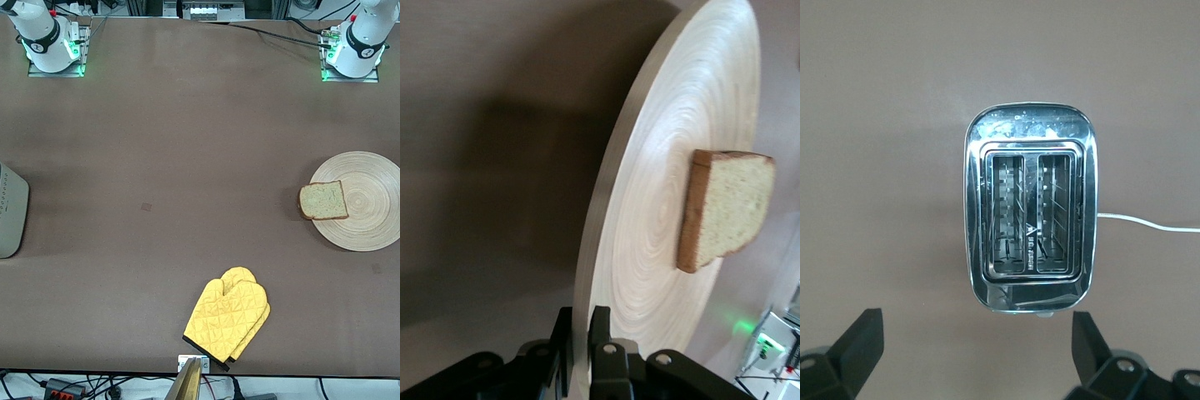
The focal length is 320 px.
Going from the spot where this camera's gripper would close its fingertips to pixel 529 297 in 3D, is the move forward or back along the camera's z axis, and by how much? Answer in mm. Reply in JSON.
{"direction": "forward", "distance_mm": 53}

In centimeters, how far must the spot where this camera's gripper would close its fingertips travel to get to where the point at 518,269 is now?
6.0

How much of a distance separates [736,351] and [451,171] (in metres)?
1.065

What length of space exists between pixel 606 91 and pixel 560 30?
0.048m

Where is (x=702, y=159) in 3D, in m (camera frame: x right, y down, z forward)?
(0.081, -0.032, 0.252)

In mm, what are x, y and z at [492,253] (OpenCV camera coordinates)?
(-61, 30, 182)

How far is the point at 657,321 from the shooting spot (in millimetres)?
287

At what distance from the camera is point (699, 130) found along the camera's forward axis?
243 mm

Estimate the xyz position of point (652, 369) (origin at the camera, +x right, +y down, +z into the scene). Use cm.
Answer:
(1.7, 5.7, 10.7)

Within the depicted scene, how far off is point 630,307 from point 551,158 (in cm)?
13.3

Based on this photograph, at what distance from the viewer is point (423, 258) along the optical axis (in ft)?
0.506

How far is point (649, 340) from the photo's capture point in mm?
282

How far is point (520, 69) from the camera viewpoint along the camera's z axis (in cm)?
15.6

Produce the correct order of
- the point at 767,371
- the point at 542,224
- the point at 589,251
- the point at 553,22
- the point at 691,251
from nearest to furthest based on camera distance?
the point at 589,251 < the point at 553,22 < the point at 542,224 < the point at 691,251 < the point at 767,371

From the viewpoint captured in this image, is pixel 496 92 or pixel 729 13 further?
pixel 729 13

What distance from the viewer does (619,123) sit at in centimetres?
13.8

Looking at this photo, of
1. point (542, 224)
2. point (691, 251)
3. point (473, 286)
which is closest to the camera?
point (473, 286)

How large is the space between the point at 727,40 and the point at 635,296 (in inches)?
7.63

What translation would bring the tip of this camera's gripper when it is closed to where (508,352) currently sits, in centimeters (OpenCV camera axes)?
(-5.5, 4.0, 5.6)

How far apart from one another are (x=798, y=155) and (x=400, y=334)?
71.4 centimetres

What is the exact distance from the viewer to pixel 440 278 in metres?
0.164

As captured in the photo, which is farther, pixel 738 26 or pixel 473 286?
pixel 738 26

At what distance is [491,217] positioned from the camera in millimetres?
173

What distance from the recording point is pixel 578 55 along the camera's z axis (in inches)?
6.97

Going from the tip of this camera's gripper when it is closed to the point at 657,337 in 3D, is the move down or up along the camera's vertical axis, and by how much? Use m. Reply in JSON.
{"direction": "down", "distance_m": 0.062}

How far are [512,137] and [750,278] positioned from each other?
71.3 centimetres

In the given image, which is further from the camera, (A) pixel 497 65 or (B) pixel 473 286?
(B) pixel 473 286
